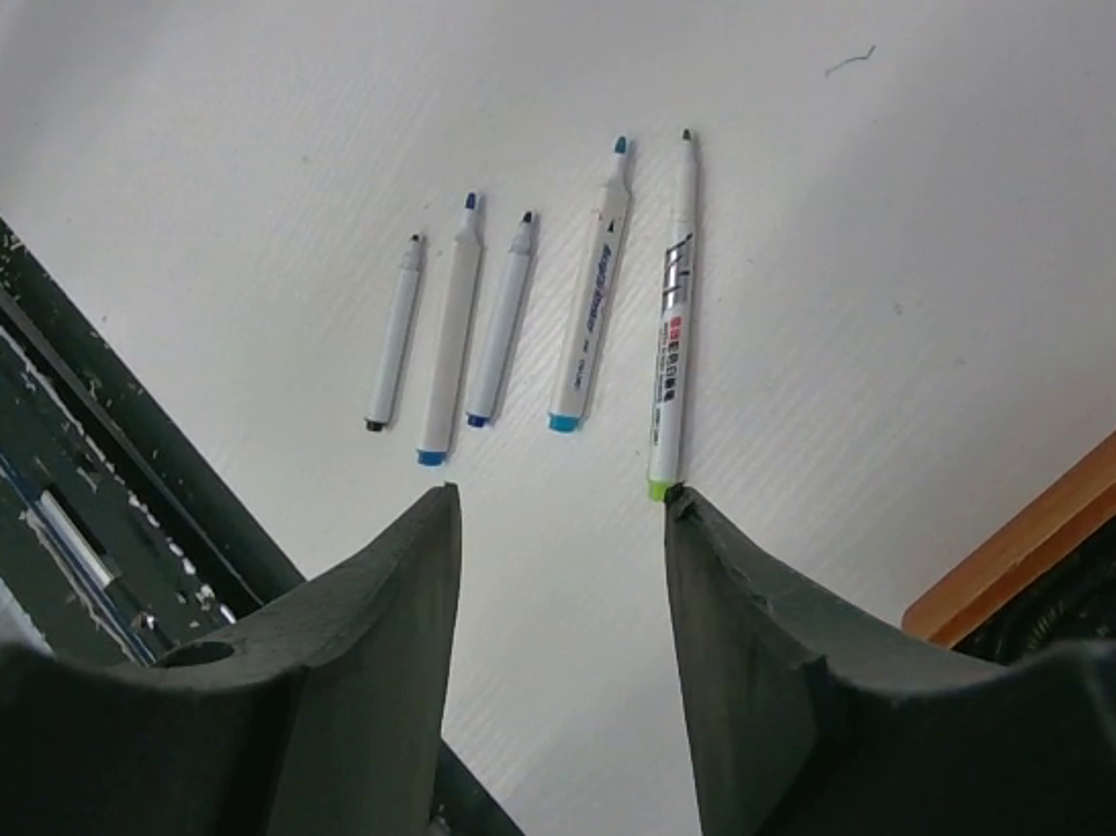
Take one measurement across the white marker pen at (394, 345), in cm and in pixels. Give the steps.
Real span ≈ 8.3 cm
Opposite edges: (376, 429), (419, 236)
Span in the image = sqrt((419 - 376)^2 + (429 - 236)^2) = 198 px
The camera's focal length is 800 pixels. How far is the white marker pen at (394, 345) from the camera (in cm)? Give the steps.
Depth = focal length * real span / span in the image = 800 * 8.3 / 198 = 33.5 cm
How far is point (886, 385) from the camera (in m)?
0.263
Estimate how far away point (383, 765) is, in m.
0.082
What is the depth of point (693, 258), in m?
0.286
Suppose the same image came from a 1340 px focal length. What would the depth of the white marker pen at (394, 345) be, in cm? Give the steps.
Depth = focal length * real span / span in the image = 1340 * 8.3 / 198 = 56.2 cm
